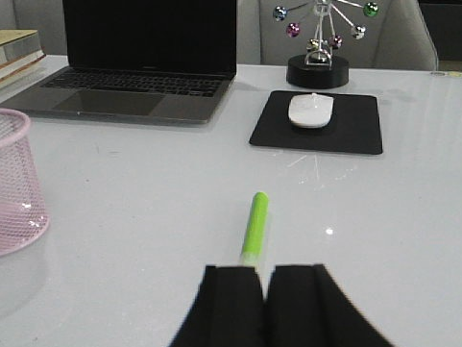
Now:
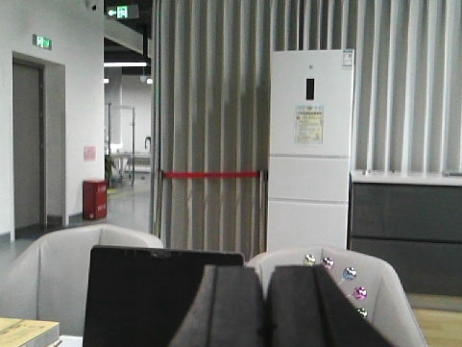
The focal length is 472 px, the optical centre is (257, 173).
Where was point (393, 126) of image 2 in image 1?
out of view
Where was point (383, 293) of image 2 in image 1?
[395, 4]
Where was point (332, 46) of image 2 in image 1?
out of view
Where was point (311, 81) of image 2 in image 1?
out of view
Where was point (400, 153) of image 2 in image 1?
out of view
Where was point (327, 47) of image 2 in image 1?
out of view
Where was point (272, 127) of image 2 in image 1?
out of view
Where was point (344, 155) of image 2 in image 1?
out of view
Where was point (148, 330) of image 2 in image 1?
[136, 36]
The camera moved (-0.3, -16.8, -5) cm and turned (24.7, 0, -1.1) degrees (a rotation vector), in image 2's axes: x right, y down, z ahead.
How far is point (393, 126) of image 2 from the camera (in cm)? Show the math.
In image 1: out of view, so can't triangulate
Depth ≈ 393.3 cm
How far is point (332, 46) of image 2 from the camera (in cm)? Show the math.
In image 1: out of view, so can't triangulate
Depth ≈ 399.4 cm
